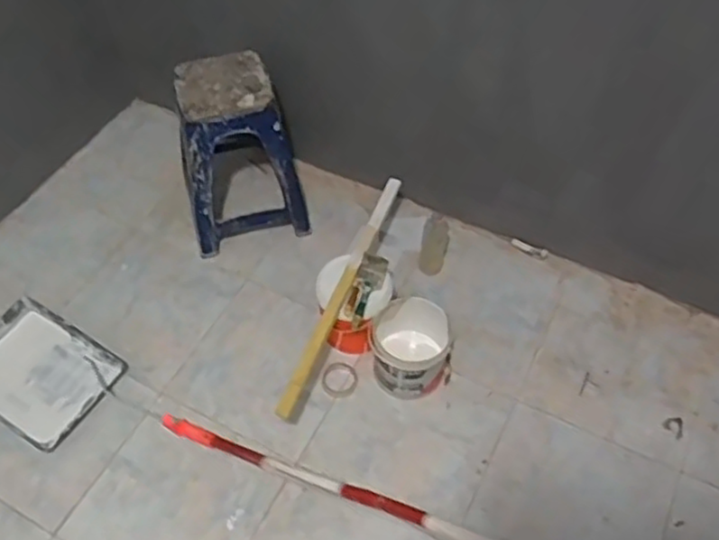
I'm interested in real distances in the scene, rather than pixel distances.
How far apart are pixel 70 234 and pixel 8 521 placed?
0.795m

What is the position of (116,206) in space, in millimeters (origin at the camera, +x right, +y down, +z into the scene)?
(-694, -182, 1996)

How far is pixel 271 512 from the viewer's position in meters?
1.539

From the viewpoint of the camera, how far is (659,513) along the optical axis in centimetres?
151.8

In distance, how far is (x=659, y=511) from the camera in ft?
4.982

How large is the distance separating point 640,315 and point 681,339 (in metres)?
0.109

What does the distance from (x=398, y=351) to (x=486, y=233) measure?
0.462 metres

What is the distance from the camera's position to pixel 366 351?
5.660 ft

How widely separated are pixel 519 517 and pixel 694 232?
2.639 feet

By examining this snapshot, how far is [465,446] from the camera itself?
161.3cm

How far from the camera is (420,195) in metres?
2.019

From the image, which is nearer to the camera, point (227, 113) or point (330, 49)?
point (227, 113)

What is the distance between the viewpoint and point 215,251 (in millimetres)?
1957

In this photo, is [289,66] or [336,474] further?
[289,66]

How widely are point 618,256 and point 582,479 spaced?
61.0 cm

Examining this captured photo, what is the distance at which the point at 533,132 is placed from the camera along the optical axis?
1770 millimetres

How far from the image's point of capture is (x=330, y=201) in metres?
2.060

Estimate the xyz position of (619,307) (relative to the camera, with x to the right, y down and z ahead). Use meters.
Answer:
(0.656, 0.095, 1.798)

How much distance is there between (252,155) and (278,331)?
599 millimetres

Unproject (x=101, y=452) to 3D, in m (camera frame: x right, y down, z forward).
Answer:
(-0.590, 0.417, 1.595)

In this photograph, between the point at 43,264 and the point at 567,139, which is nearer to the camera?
the point at 567,139
